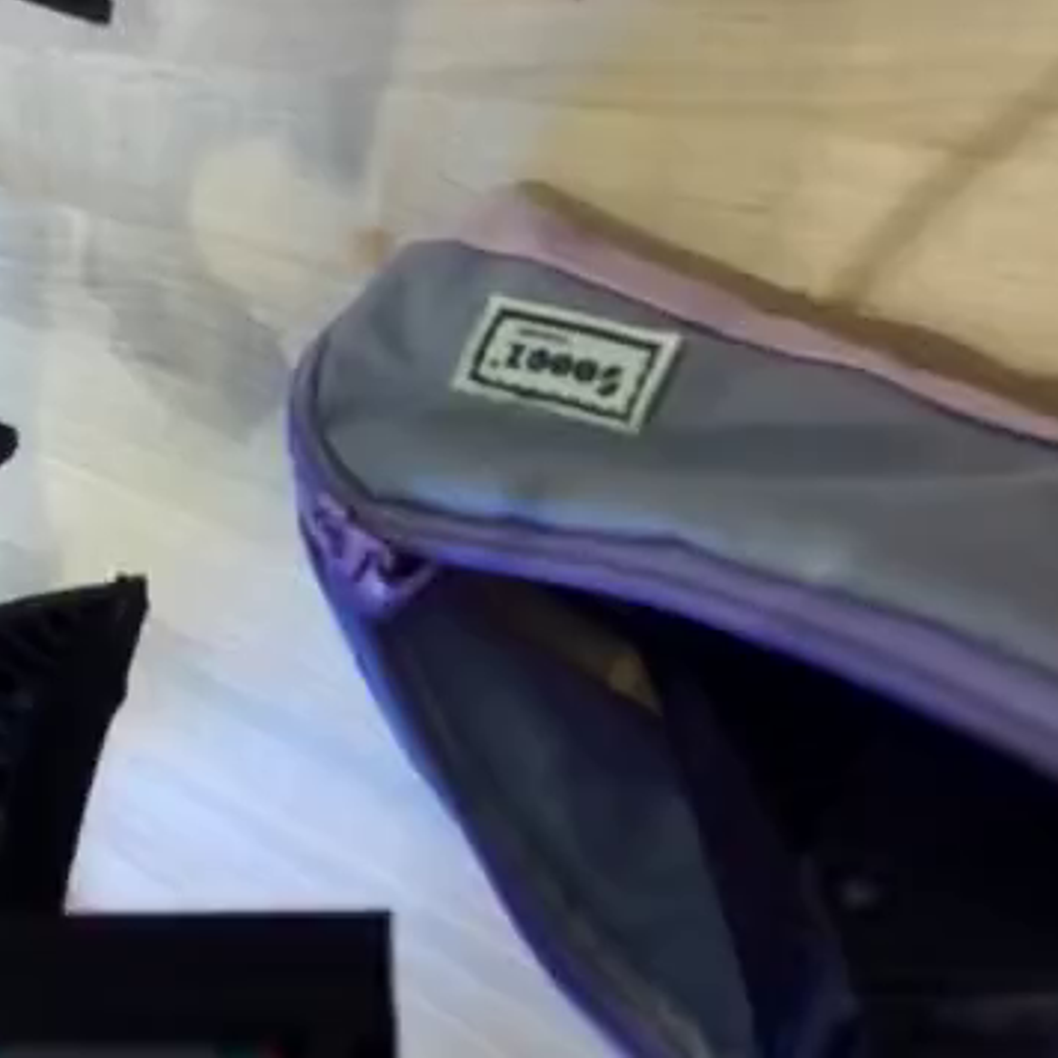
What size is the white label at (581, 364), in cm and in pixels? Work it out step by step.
Physical size ≈ 3.7 cm
Edges: (473, 338), (660, 383)
Size in pixels = √((660 − 473)² + (383 − 338)²) = 192 px
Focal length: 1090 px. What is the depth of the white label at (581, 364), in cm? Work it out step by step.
Distance from the camera = focal length × physical size / size in pixels = 1090 × 3.7 / 192 = 21.0 cm
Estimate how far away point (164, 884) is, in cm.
42.6
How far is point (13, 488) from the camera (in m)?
0.41
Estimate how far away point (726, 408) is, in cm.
20.7
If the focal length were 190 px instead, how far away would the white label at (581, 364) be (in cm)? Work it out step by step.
Distance from the camera = focal length × physical size / size in pixels = 190 × 3.7 / 192 = 3.7 cm
